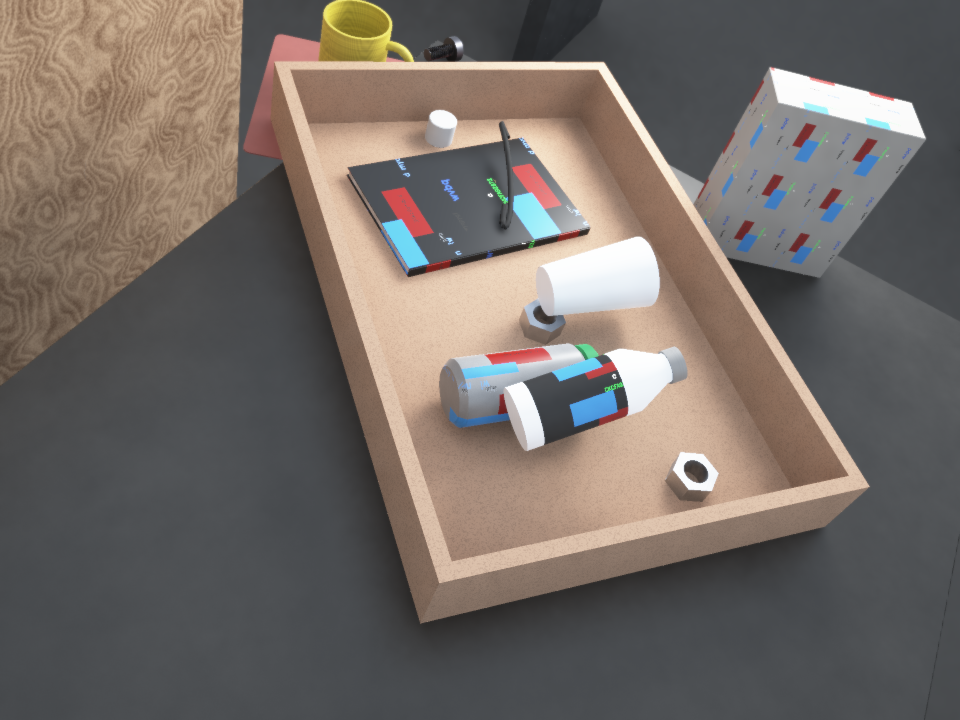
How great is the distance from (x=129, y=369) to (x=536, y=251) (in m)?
0.43

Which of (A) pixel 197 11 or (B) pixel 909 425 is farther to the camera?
(A) pixel 197 11

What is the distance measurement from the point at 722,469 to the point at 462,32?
1.93 meters

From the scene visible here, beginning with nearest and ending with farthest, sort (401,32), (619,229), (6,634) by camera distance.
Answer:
(6,634) < (619,229) < (401,32)

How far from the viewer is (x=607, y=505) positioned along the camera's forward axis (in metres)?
0.80

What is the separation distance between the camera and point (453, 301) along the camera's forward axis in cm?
91.0

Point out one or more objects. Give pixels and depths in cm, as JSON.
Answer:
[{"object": "book", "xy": [464, 205], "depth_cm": 98.4}, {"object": "nut", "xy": [538, 328], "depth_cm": 88.8}]

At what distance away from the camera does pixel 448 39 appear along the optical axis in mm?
1149

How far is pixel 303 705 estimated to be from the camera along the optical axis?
64.6 cm

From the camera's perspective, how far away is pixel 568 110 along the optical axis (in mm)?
1135

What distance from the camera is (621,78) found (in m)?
2.53

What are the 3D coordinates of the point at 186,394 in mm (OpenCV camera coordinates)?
(-251, 30, 779)

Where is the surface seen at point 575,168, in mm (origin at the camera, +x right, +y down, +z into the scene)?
(114, -229, 1086)

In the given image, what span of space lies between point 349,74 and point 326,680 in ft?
2.08

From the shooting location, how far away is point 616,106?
1.07 meters

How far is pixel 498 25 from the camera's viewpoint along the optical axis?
100.40 inches

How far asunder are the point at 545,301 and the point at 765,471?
266 millimetres

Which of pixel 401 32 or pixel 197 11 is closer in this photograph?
pixel 197 11
